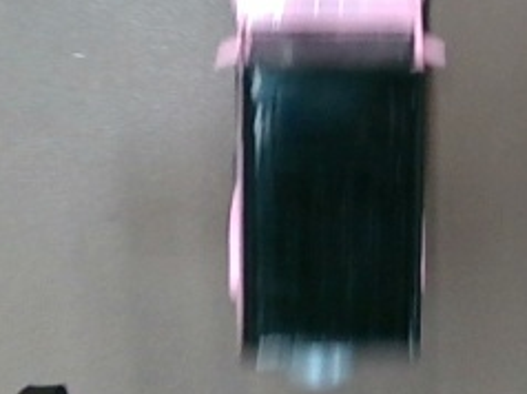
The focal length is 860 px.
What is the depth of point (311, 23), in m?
0.204
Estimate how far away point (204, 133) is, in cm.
24.7
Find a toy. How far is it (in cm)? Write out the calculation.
Pixel: (326, 131)
Opposite edges: (238, 121), (428, 121)
Span in the image = 428 - 238 = 190 px
Physical span ≈ 4.3 cm
Depth = focal length × physical span / span in the image = 860 × 4.3 / 190 = 19.5 cm
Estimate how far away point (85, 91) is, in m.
0.242
